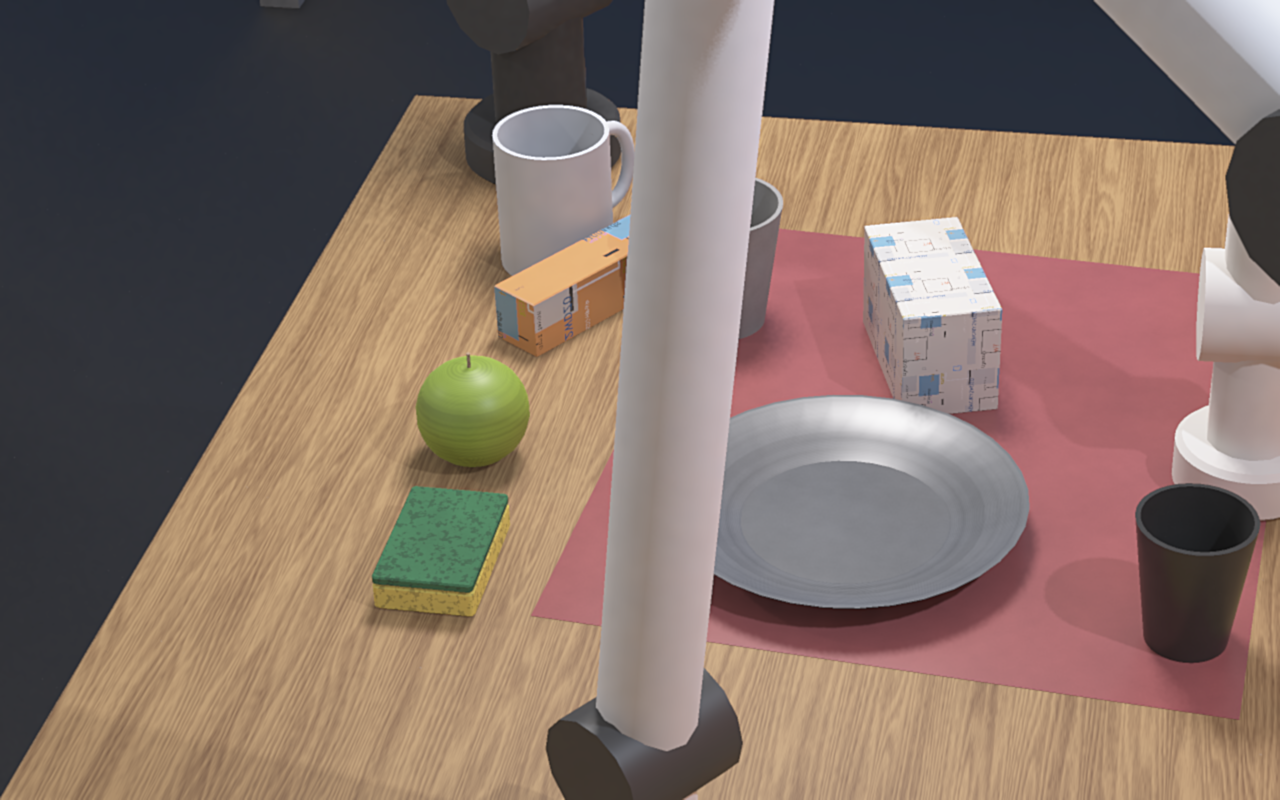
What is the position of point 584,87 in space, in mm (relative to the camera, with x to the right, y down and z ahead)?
(-43, -240, 2026)

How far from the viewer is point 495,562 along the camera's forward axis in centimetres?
162.3

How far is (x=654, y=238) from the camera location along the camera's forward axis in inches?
43.35

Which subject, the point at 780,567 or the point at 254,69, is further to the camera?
the point at 254,69

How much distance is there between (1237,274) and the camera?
1.56 metres

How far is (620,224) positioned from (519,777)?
544 millimetres

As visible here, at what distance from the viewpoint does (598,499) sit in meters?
1.68

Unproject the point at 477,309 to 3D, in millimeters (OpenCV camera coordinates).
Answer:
(-116, -64, 1877)

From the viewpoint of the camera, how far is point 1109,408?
1744mm

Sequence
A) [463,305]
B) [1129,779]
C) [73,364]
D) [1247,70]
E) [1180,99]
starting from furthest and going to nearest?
[1180,99], [73,364], [463,305], [1129,779], [1247,70]

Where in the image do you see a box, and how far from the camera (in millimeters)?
(932, 315), 1701 millimeters

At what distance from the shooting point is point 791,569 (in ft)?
5.26

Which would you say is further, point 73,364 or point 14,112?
point 14,112

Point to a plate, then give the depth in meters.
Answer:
(863, 502), 1.658 meters

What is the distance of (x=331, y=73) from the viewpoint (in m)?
4.00

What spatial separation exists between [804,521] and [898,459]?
3.47 inches

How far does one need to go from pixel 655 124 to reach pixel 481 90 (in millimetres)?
2895

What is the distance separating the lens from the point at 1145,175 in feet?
6.59

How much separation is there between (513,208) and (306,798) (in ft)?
1.85
